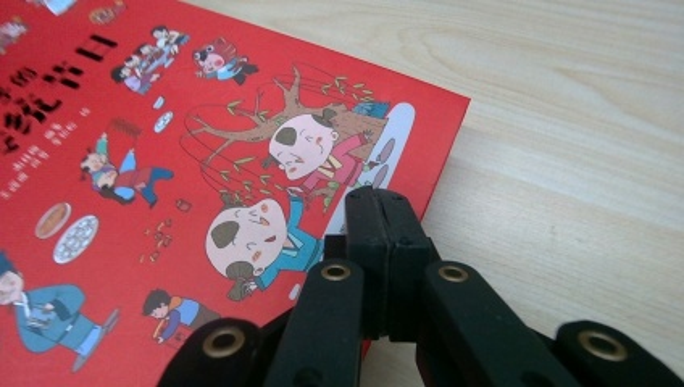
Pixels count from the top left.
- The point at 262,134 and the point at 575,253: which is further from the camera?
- the point at 575,253
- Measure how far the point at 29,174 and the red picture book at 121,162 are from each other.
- 46 mm
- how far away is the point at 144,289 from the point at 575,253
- 146 mm
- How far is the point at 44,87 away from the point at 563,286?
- 219 mm
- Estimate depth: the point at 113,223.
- 97 mm
